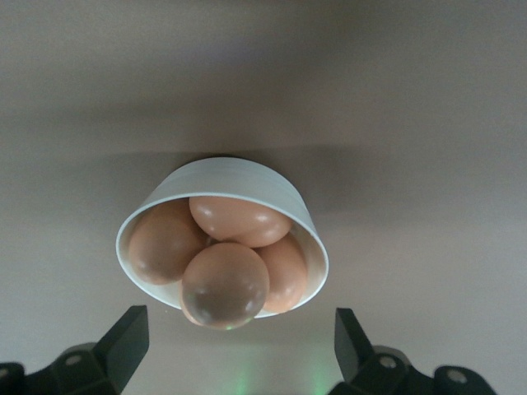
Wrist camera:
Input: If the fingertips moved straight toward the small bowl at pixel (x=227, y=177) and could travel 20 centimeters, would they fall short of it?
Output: No
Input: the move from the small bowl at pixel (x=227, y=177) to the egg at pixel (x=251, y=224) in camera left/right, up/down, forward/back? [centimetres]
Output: Right 1.2 centimeters; down 2.3 centimeters; forward 0.1 centimeters
